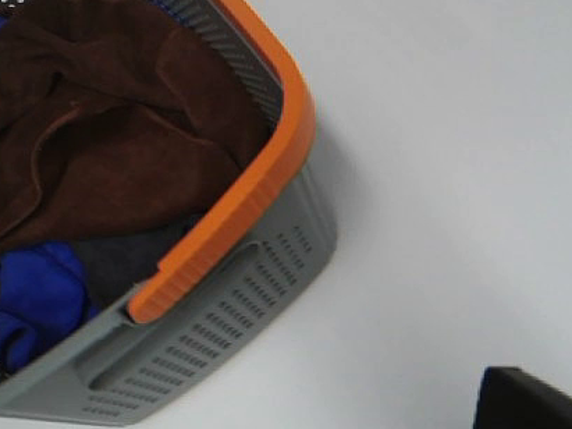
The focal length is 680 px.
- Quick check: is the gripper on the right side of the dark brown towel at 107,126? Answer in JSON.
- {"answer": true}
- Is the blue cloth at 42,301 to the right of the gripper? Answer in JSON.
- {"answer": false}
- Image-space vertical direction of the dark brown towel at 107,126 relative to the blue cloth at 42,301: up or down? Answer in JSON.
- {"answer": "up"}
